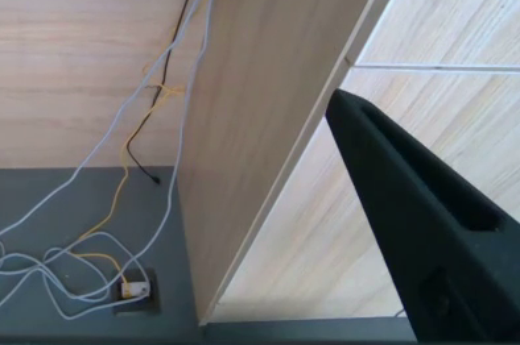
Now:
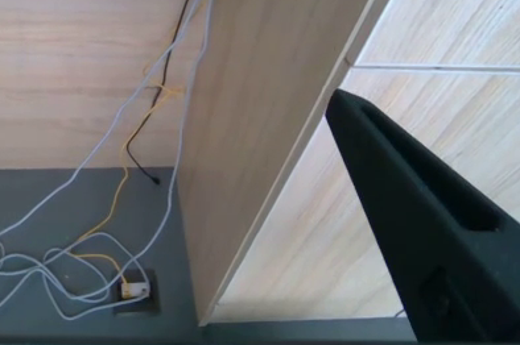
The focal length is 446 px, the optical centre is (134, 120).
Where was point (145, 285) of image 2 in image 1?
[145, 284]
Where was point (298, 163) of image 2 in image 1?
[299, 163]
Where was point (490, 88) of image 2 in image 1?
[491, 88]
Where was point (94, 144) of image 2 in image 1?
[94, 143]
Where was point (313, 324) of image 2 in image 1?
[313, 323]
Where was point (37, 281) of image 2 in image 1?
[37, 280]
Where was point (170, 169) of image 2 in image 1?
[171, 168]
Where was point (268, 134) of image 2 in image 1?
[268, 134]
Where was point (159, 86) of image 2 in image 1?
[158, 85]
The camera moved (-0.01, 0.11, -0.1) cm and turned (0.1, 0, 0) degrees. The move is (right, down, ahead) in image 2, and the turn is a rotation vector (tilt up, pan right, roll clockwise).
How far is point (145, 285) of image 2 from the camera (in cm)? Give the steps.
In image 1: (145, 284)
Lens distortion: small
Without the rotation = (145, 284) rotated by (-0.1, 0, 0) degrees = (145, 285)
Disparity in x = 145 - 145 = 0 px, too small to triangulate
Depth by eye: about 118.0 cm
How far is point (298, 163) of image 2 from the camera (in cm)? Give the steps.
In image 1: (299, 163)
Lens distortion: small
Without the rotation = (299, 163) rotated by (-0.1, 0, 0) degrees = (299, 164)
Disparity in x = 299 - 298 = 1 px, too small to triangulate
Depth by eye: about 55.6 cm
